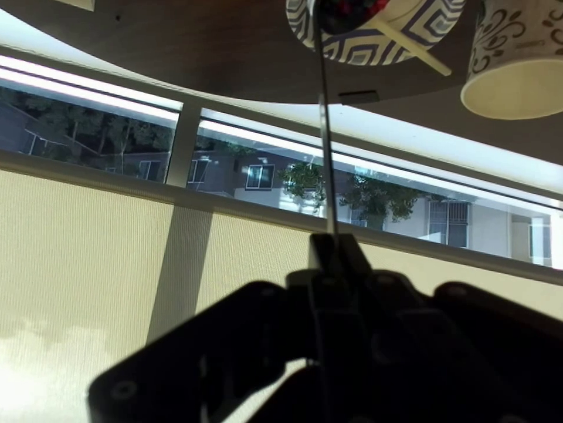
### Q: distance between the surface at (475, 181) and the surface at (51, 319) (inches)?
Around 44.2 in, point to point.

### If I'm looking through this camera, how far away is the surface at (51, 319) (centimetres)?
Maybe 77.0 cm.

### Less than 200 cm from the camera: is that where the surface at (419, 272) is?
yes

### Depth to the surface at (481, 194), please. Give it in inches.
I'd estimate 52.6 in.

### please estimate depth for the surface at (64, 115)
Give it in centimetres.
102.7 cm, roughly.

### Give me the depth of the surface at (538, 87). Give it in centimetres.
Maybe 34.5 cm.

